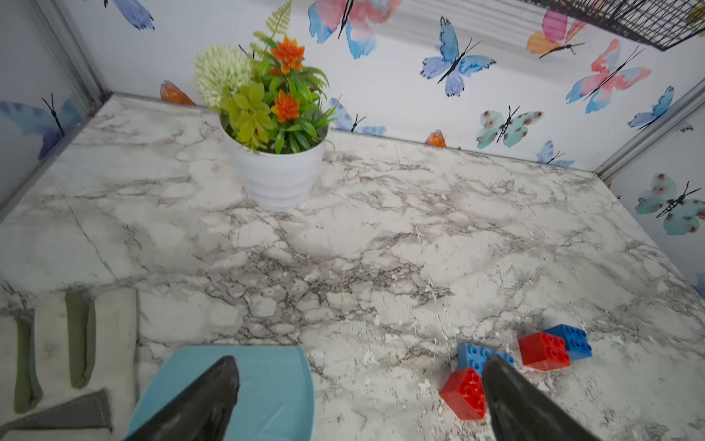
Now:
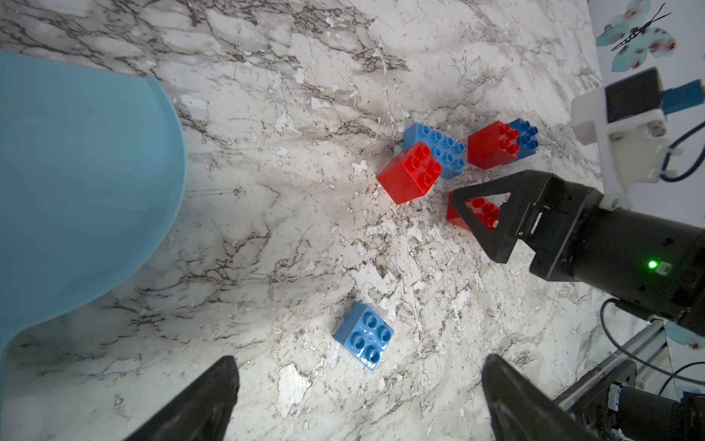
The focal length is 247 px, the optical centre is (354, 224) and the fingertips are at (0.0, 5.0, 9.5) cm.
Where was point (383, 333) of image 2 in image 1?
out of view
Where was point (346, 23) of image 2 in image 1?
[405, 274]
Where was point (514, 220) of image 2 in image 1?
out of view
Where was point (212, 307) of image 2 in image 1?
out of view
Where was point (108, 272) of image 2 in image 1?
out of view
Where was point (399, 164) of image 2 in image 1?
[454, 389]
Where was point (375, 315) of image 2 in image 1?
out of view
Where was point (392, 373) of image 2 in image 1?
out of view
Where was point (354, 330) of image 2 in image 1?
out of view
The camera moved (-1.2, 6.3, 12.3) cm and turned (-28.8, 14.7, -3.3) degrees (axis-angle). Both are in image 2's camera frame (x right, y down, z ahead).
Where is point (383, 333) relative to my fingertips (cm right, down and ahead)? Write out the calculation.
In image 1: out of view, so can't triangulate
Estimated depth ≈ 19.0 cm
Right of the camera ≈ 2.2 cm
Down from the camera ≈ 7.8 cm
Offset = (right, down, depth) - fingertips = (2.2, 7.8, 19.0) - (0.0, 5.0, 9.5) = (2.2, 2.8, 9.5) cm
Would closing now pinch that exact spot? no
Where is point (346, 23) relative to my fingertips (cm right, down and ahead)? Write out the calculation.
In image 1: (405, 274)
Lens distortion: small, but non-square pixels can throw off triangulation
Estimated depth ≈ 23.4 cm
Right of the camera ≈ -0.8 cm
Down from the camera ≈ -17.9 cm
Offset = (right, down, depth) - fingertips = (-0.8, -17.9, 23.4) - (0.0, 5.0, 9.5) = (-0.8, -22.9, 13.9) cm
Would closing now pinch that exact spot? no
